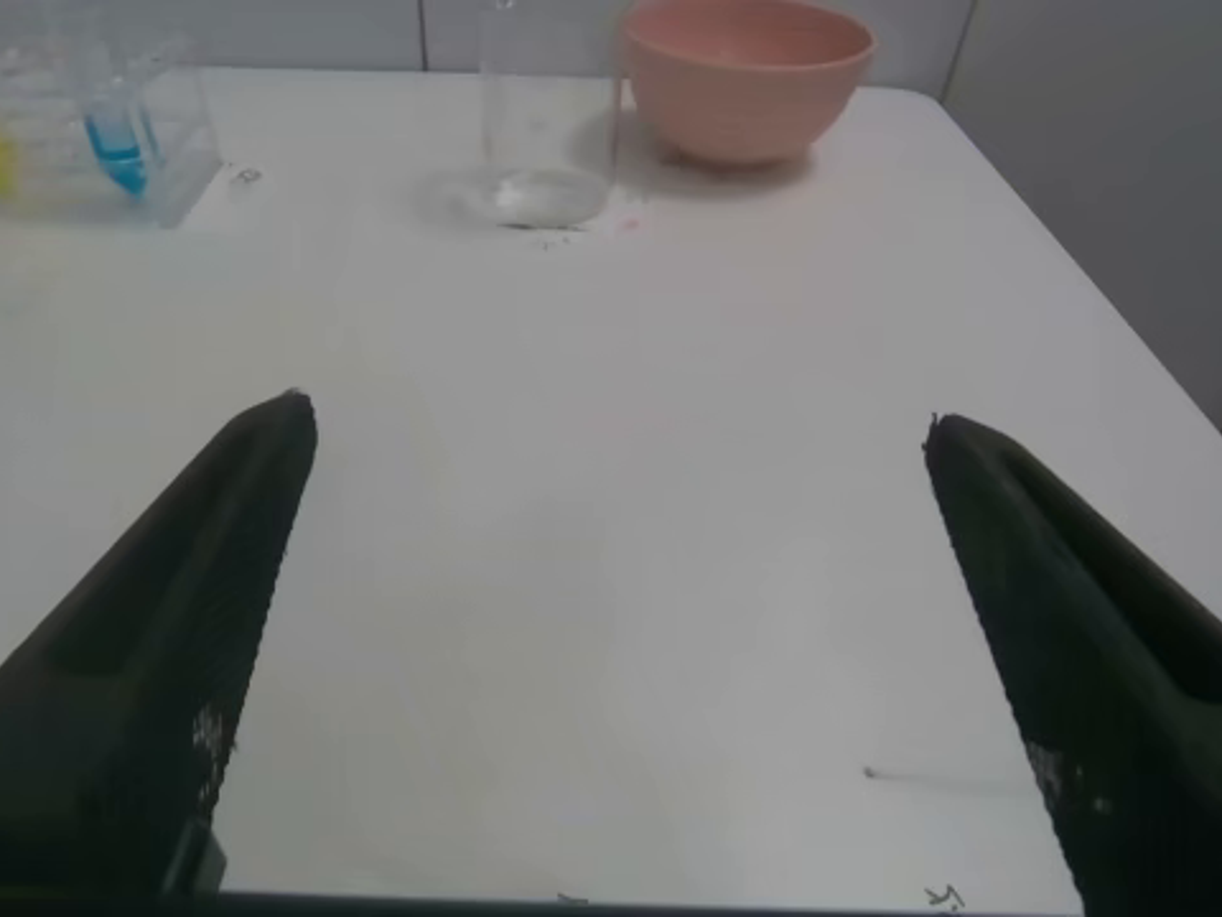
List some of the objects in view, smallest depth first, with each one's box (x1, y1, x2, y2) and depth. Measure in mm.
clear glass beaker: [481, 0, 621, 229]; 396 mm
test tube: [46, 0, 160, 199]; 423 mm
pink bowl: [624, 0, 876, 166]; 441 mm

